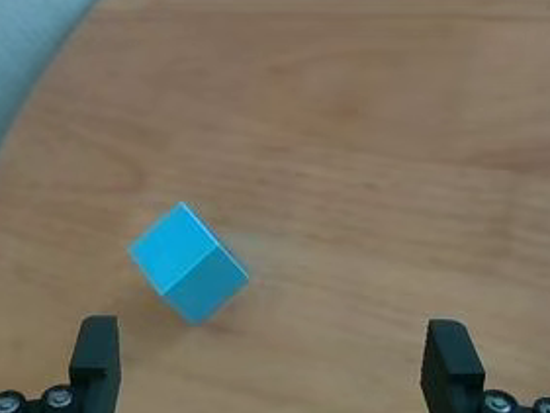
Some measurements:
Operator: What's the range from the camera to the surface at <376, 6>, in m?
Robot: Around 0.371 metres.
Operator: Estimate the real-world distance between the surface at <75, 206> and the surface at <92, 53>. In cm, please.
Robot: The distance is about 10.7 centimetres.
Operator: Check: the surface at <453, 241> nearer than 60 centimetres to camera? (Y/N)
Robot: Y
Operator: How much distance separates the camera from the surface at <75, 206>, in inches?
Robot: Maybe 14.8 inches.
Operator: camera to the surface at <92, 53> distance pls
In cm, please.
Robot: 43.6 centimetres or so.
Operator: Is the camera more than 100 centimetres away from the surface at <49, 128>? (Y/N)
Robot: N
